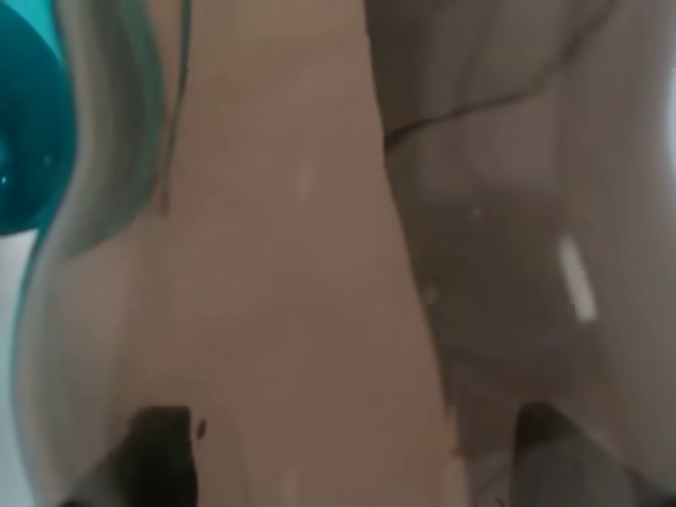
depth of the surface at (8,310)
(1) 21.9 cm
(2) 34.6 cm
1
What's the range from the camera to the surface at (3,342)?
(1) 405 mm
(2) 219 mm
2
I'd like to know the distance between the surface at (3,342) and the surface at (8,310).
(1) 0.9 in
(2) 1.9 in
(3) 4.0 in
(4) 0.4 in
4
